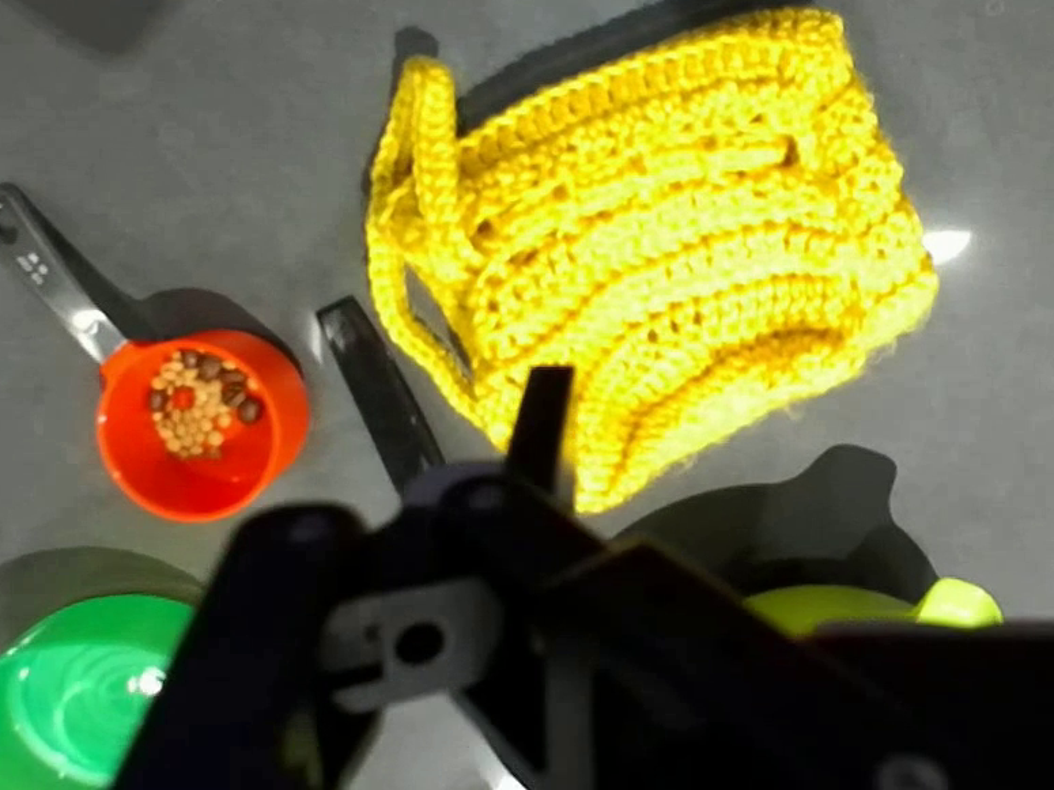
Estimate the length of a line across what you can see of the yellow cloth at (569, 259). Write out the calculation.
True size ≈ 18.9 cm
Endpoints: (389, 334), (879, 132)
Size in the image = sqrt((879 - 389)^2 + (334 - 132)^2) = 530 px
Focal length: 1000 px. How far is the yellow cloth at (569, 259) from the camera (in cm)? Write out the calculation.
Distance = focal length * true size / size in the image = 1000 * 18.9 / 530 = 35.7 cm
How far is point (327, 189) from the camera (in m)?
0.356
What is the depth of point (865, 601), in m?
0.421
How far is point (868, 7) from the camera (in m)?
0.363
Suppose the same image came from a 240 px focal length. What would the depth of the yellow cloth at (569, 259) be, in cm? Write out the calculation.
Distance = focal length * true size / size in the image = 240 * 18.9 / 530 = 8.6 cm
